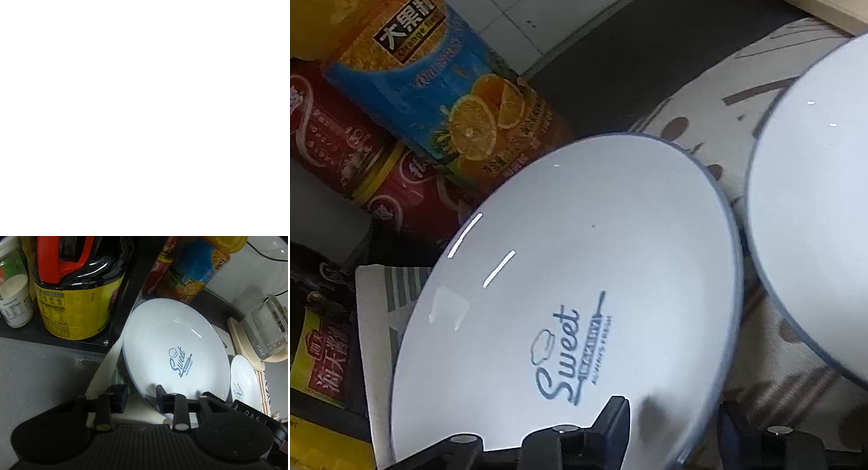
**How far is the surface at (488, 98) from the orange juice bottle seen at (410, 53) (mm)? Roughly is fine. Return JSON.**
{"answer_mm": 56}

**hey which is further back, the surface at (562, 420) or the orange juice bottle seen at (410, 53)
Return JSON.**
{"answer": "orange juice bottle seen at (410, 53)"}

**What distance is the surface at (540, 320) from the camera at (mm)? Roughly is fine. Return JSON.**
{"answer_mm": 239}

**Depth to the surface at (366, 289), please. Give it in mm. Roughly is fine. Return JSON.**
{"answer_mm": 269}

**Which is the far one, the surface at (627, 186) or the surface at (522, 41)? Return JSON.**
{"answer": "surface at (522, 41)"}

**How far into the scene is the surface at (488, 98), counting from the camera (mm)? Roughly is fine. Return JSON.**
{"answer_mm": 264}

